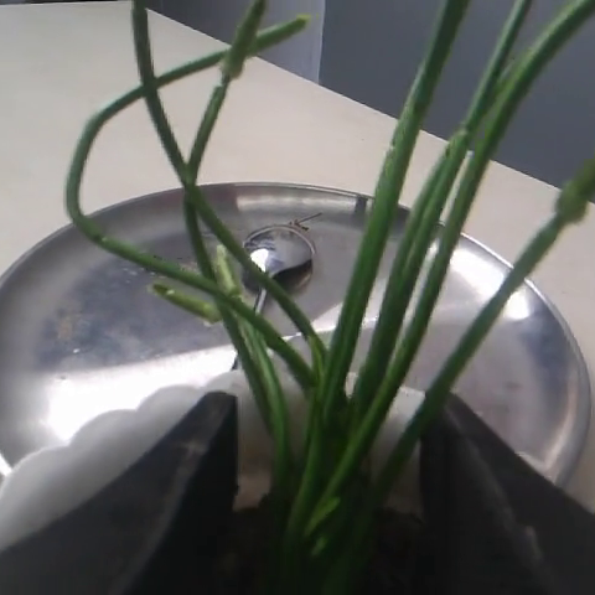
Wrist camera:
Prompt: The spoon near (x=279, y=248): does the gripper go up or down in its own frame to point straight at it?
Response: In the tool frame, the vertical direction toward the spoon near (x=279, y=248) is down.

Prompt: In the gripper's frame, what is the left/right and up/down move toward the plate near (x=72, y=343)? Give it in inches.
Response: The gripper should go 4.3 inches left and 1.9 inches down.

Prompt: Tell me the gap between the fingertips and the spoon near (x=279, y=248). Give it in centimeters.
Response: Looks like 22.3 centimeters.

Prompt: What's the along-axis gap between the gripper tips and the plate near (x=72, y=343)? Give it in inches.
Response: 5.3 inches ahead.

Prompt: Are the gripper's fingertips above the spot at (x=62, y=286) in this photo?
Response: No.

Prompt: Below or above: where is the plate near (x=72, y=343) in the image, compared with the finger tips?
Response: In the image, the plate near (x=72, y=343) is above the finger tips.

